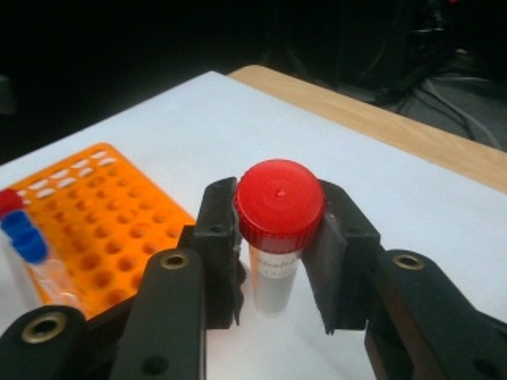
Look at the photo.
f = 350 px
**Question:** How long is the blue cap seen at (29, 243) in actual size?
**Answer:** roughly 22 mm

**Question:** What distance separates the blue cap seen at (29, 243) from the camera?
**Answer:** roughly 196 mm

